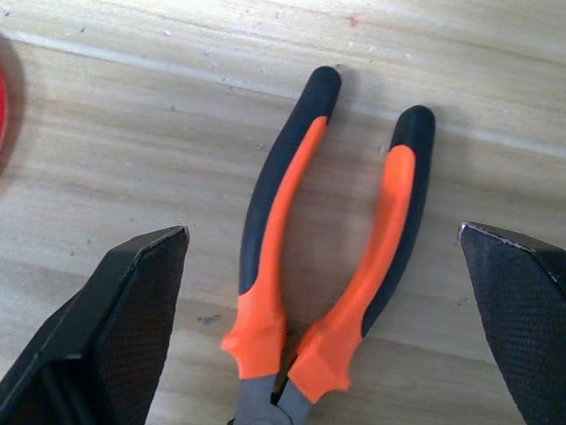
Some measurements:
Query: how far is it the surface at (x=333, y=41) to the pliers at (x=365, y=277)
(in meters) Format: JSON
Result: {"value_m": 0.090}
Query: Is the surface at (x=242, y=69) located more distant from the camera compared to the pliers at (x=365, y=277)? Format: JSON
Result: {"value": true}
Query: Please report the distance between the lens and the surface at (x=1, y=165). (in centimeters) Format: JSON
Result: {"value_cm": 14.1}
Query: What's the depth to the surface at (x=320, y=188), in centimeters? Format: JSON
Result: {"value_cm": 14.4}
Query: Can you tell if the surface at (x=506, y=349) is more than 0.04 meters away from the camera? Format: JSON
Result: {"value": true}
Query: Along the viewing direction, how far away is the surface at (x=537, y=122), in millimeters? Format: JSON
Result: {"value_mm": 148}
